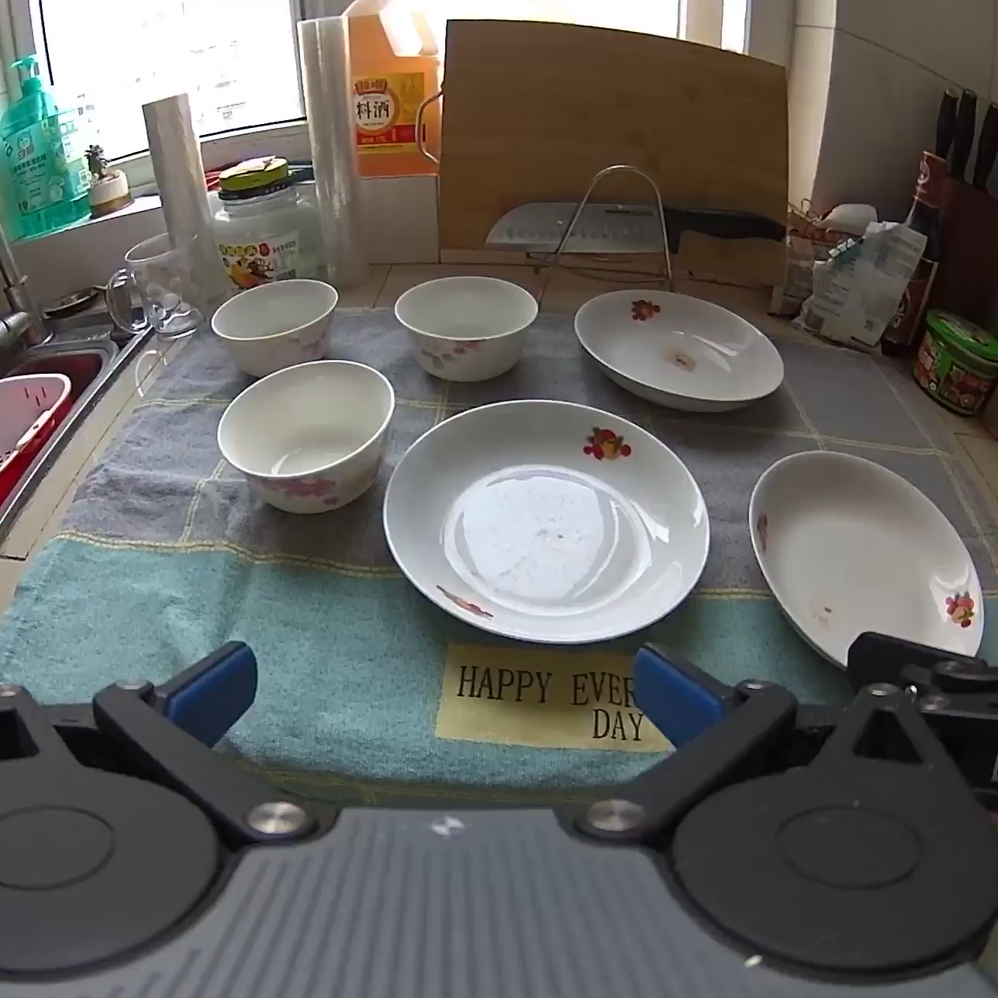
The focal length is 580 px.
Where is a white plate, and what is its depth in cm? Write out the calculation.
Position in the image: (550, 523)
Edge pixels: (384, 522), (708, 522)
Apparent size = 708 - 384 = 324 px
True size ~ 17.8 cm
Depth = focal length * true size / apparent size = 580 * 17.8 / 324 = 31.9 cm
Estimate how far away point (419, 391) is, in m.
0.434
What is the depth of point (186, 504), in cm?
35.1
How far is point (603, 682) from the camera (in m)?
0.265
